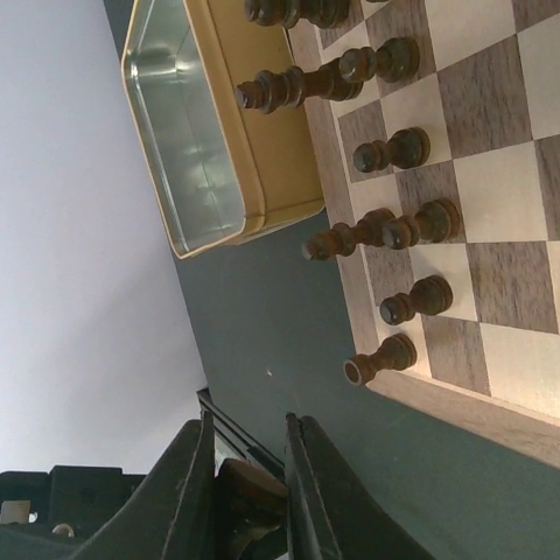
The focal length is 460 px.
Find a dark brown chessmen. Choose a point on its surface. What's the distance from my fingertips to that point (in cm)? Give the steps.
Where the fingertips would meet: pixel (250, 440), depth: about 9.6 cm
Dark brown chessmen: pixel (429, 298), depth: about 17.7 cm
Forward = object depth - fingertip depth = 17.7 - 9.6 = 8.1 cm
Right of the fingertips: about 7.2 cm
Down from the fingertips: about -2.7 cm
Distance = sqrt(forward^2 + right^2 + down^2) = sqrt(8.1^2 + 7.2^2 + (-2.7)^2) = 11.2 cm
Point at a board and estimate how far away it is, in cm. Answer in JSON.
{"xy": [510, 93], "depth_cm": 13.5}
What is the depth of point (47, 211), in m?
0.66
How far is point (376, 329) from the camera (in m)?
0.23
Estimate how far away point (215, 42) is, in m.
0.25
